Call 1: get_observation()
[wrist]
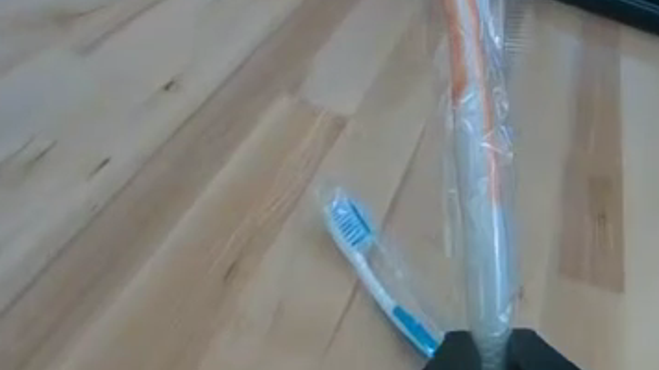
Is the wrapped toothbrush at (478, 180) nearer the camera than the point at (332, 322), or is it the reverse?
The wrapped toothbrush at (478, 180), I think.
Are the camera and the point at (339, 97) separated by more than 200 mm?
Yes
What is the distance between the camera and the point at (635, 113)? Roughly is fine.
Roughly 432 mm.
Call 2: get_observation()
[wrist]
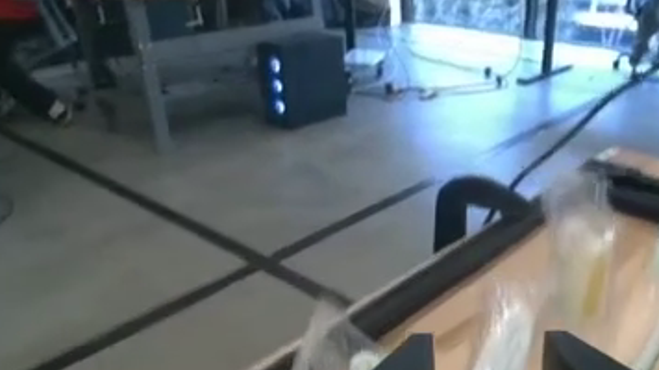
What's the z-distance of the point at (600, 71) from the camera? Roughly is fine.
Depth: 4435 mm.
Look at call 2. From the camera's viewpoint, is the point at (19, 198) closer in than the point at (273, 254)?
No
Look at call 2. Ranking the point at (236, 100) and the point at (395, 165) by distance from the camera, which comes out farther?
It's the point at (236, 100).
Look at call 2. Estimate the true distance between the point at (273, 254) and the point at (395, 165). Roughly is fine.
It comes to 992 mm.
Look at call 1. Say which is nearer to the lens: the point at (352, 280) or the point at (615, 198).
The point at (352, 280), I think.
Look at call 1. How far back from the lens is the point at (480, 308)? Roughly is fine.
Close to 103 mm.
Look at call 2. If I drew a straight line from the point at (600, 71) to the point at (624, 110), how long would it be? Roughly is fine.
Looks like 1125 mm.
